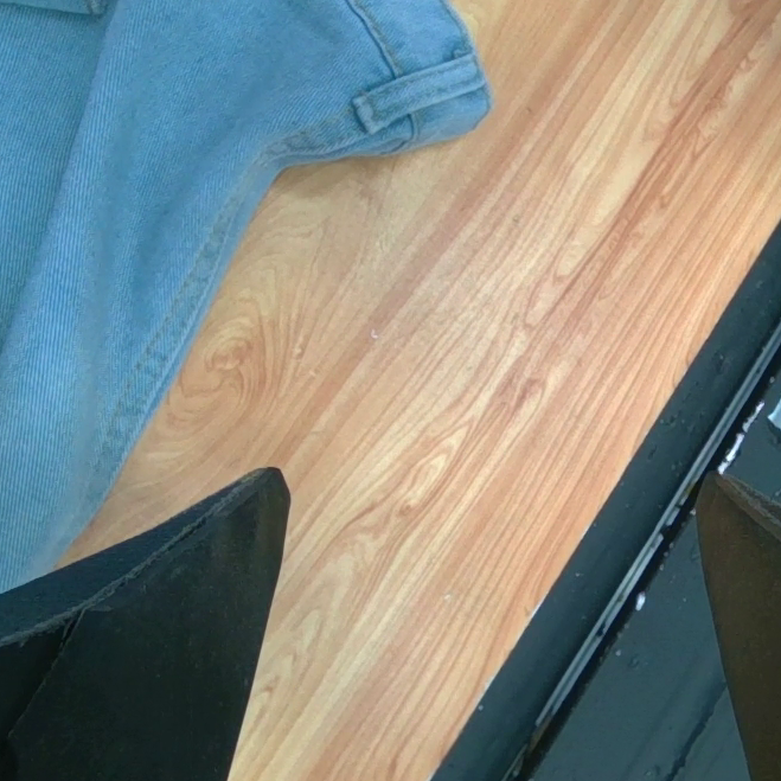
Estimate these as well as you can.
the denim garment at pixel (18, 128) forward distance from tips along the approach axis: 15.0cm
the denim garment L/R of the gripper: left
